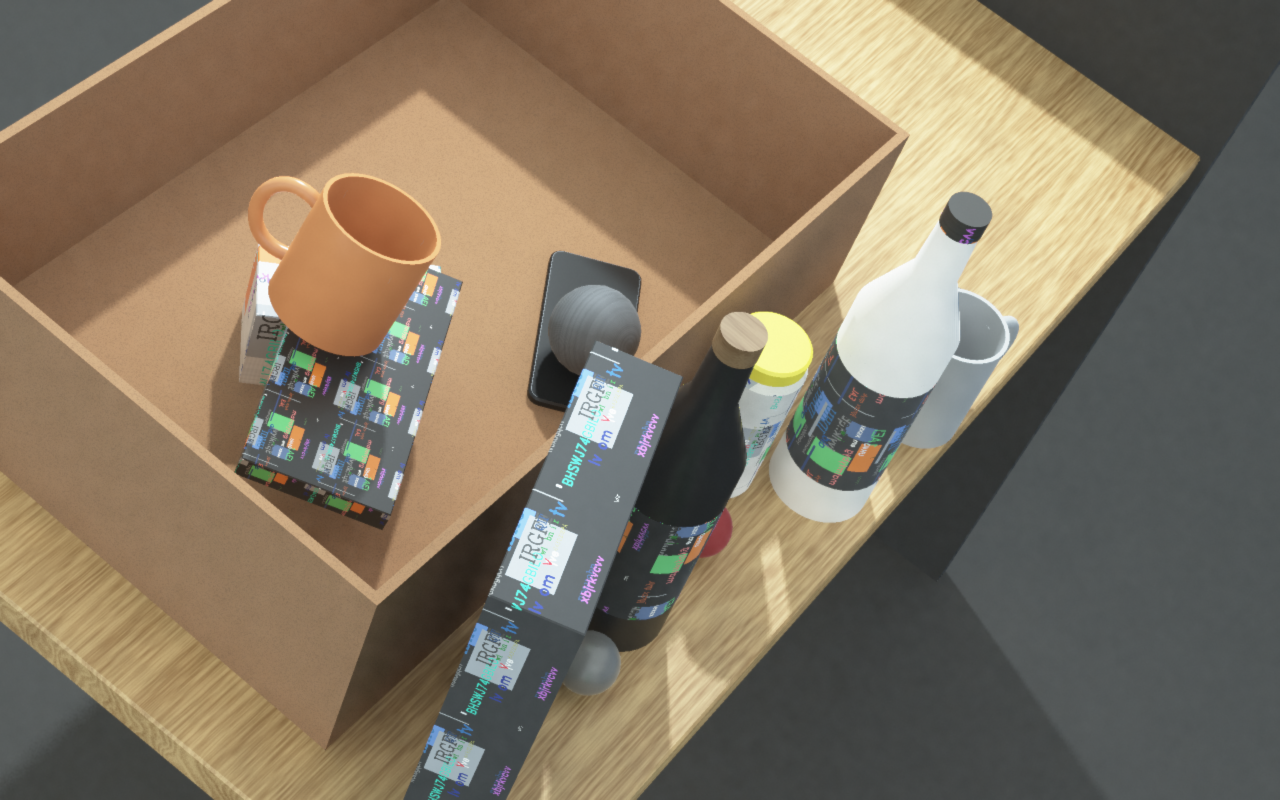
| farther from camera (the box at pixel (x=548, y=580) vs the mug at pixel (x=339, y=271)) | the mug |
| the bottle at pixel (x=878, y=373) observed depth | 1.70 metres |
| distance the box at pixel (x=548, y=580) to the mug at pixel (x=339, y=271) | 0.34 metres |
| the ball at pixel (x=591, y=323) depth | 1.79 metres |
| pixel (x=129, y=254) z distance from camera | 1.80 metres |
| pixel (x=544, y=387) or pixel (x=618, y=477) in front | pixel (x=618, y=477) |
| sensor-to-pixel (x=199, y=105) distance | 1.81 metres |
| measured distance the ball at pixel (x=591, y=323) to the bottle at pixel (x=878, y=373) | 0.22 metres |
